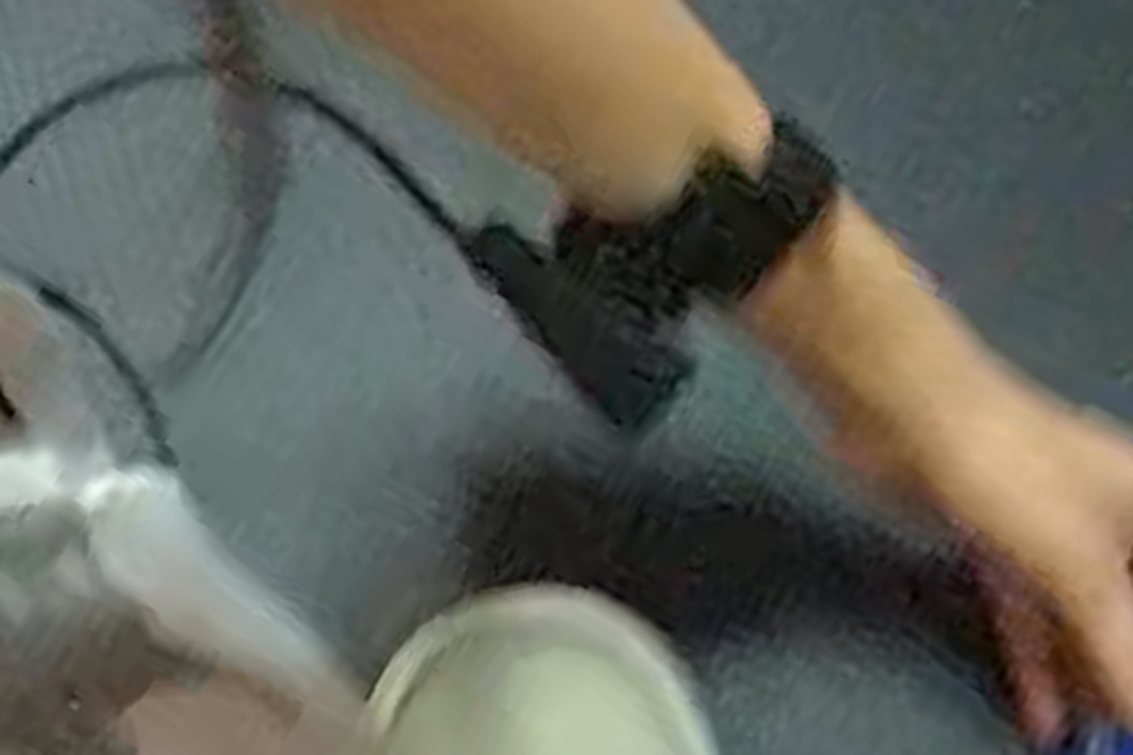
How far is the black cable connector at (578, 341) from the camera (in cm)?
49.9
